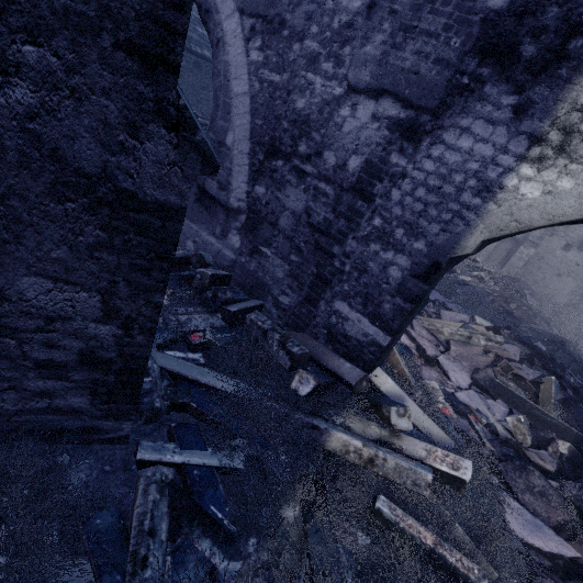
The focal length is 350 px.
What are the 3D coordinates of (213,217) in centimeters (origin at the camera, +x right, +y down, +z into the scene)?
(-105, -97, 474)

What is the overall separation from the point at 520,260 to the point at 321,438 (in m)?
18.0

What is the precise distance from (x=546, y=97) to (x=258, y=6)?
2.93 meters

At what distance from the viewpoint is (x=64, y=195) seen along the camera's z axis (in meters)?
1.57

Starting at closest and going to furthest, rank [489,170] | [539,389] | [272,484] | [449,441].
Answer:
1. [272,484]
2. [489,170]
3. [449,441]
4. [539,389]

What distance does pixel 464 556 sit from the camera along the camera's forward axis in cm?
270

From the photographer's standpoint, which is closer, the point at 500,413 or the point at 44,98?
the point at 44,98

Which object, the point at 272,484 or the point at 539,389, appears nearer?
the point at 272,484

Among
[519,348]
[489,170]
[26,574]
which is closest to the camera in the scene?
[26,574]

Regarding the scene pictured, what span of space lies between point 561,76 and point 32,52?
3245mm

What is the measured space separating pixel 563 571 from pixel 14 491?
182 inches

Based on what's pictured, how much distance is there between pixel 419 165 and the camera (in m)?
3.23

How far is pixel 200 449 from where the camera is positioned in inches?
104

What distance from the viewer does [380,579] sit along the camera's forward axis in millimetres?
2372

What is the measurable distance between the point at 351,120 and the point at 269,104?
1.00 m

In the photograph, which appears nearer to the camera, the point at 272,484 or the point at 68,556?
the point at 68,556

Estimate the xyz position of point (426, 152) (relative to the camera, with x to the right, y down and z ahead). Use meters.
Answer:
(1.19, -1.22, 3.19)

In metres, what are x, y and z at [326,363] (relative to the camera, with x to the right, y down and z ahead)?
(0.37, 0.78, 3.69)

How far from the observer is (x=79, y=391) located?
85.4 inches

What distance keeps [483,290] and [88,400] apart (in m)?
10.7

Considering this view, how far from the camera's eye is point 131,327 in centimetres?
204

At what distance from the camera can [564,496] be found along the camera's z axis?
393 centimetres

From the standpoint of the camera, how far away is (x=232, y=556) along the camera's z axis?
2.08 metres
